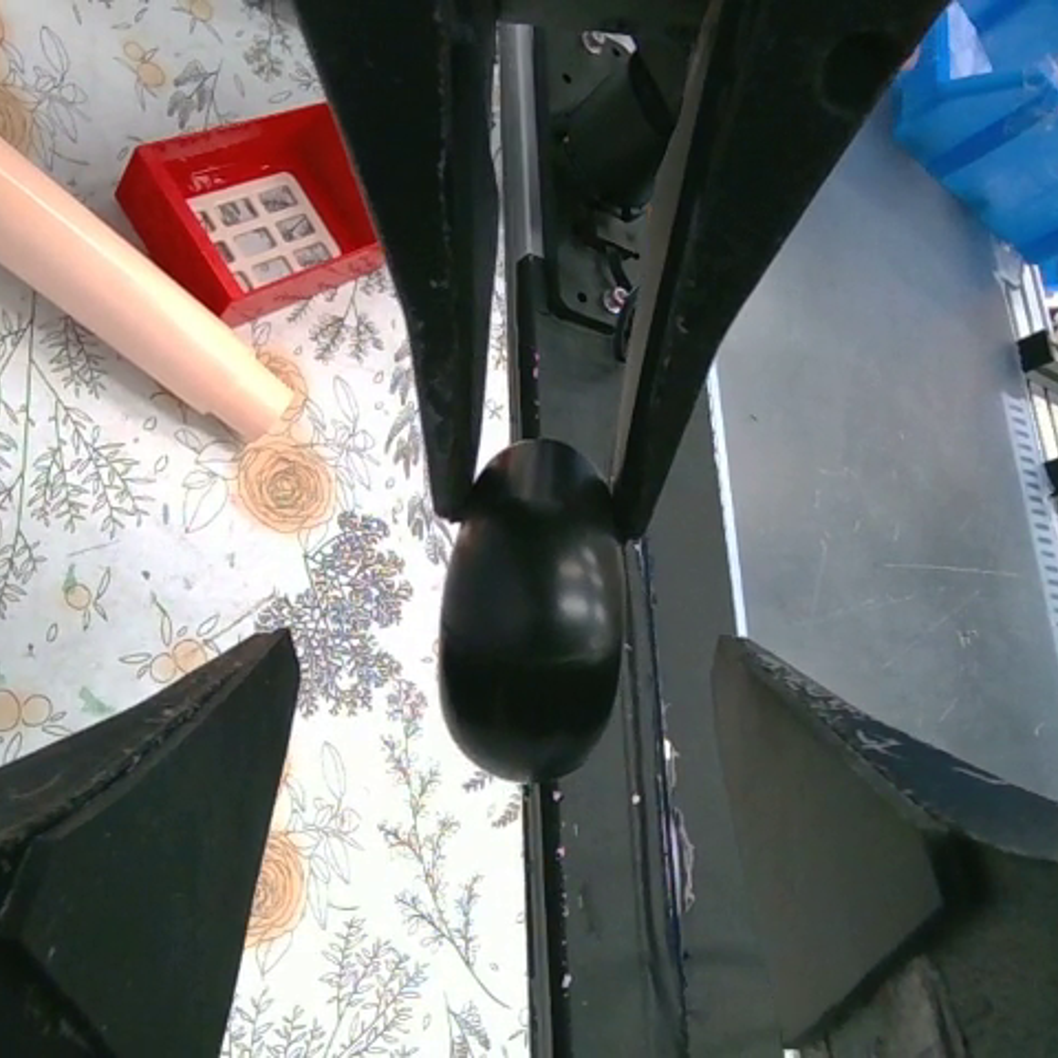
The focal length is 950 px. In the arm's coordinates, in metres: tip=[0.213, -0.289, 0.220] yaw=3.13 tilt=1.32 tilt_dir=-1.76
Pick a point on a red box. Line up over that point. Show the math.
Red box: at (214, 159)
Spot straight below the gripper: (499, 658)
Offset right in the image ~ -0.018 m
Offset up in the image ~ 0.242 m
Image right, in the arm's axes = (cos(yaw), sin(yaw)) = (cos(3.13), sin(3.13)) = (-1.000, 0.012)
Image up, in the arm's axes = (-sin(yaw), cos(yaw)) = (-0.012, -1.000)
Move = offset right * image right + offset up * image up = -0.018 * (-1.000, 0.012) + 0.242 * (-0.012, -1.000) = (0.015, -0.242) m
Goal = tip + move = (0.213, -0.289) + (0.015, -0.242) = (0.228, -0.531) m
Length of the move = sqrt(0.015**2 + (-0.242)**2) = 0.242 m
Lined up before the move (within 0.02 m)? 0.242 >= 0.02, so no
